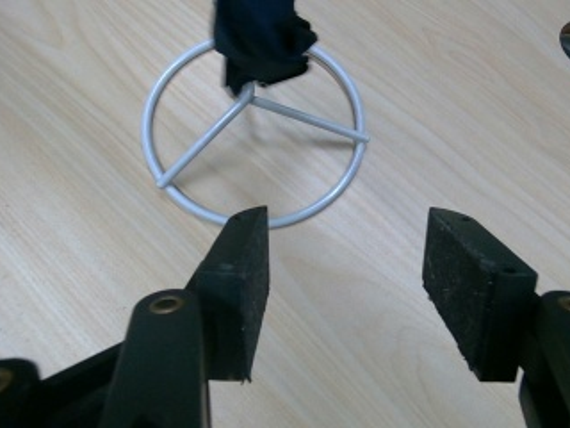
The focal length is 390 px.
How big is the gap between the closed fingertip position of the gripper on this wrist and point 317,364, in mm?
114

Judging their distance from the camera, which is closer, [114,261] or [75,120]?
[114,261]

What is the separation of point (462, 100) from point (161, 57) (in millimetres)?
202

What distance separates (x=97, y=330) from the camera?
0.205 metres

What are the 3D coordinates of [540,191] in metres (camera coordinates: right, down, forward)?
(0.161, -0.014, 0.232)

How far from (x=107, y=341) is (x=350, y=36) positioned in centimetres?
24.1

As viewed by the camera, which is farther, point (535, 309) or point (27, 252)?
point (27, 252)

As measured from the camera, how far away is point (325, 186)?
231mm

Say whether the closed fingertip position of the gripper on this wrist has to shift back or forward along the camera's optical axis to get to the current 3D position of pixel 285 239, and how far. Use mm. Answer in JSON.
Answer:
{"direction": "forward", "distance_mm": 109}

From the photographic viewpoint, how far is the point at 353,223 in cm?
22.4

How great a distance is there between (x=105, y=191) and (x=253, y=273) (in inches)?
6.93

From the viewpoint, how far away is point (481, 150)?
240mm

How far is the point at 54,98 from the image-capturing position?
24.9 cm

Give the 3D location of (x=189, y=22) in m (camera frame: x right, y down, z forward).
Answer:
(-0.065, -0.131, 0.270)

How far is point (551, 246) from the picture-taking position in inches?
8.67

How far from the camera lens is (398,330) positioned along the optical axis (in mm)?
205

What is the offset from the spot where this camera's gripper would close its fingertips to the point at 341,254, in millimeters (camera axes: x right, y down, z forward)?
(15, 16, 107)

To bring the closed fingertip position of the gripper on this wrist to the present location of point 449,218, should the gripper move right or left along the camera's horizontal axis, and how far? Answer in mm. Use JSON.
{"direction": "right", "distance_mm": 22}

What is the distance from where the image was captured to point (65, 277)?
214mm

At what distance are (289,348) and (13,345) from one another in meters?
0.138

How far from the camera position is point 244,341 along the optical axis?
75mm

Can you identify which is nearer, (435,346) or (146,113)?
(435,346)

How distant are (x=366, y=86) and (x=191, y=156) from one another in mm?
123

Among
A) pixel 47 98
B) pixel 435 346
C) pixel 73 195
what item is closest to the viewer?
pixel 435 346

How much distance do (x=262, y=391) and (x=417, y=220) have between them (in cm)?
12.8

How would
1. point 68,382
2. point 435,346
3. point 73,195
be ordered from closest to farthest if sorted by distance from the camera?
point 68,382
point 435,346
point 73,195

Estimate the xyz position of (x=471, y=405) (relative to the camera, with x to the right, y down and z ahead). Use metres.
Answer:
(0.097, 0.100, 0.194)
